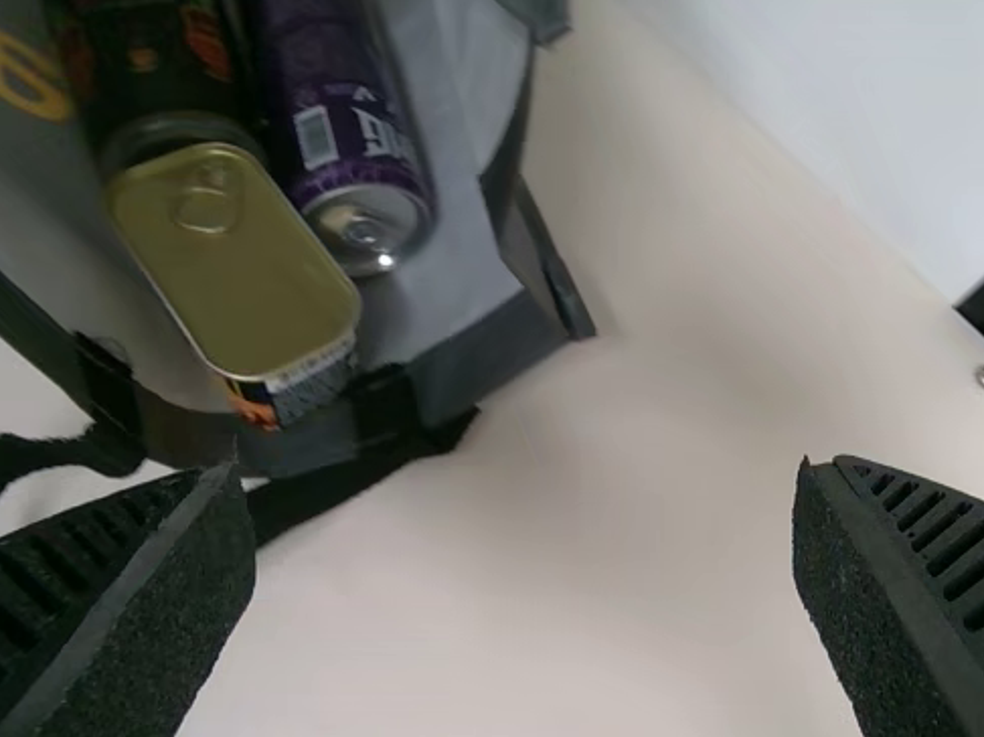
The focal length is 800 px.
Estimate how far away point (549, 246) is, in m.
0.302
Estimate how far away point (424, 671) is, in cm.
28.1
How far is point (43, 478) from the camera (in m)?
0.281
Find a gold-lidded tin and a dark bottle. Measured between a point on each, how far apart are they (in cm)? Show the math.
Gold-lidded tin: at (235, 274), depth ≈ 27.7 cm
Dark bottle: at (144, 49), depth ≈ 29.0 cm
Gap across the image ≈ 9.5 cm
Depth gap = 29.0 - 27.7 = 1.3 cm
Distance = √(gap across the image² + depth gap²) = √(9.5² + 1.3²) = 9.6 cm
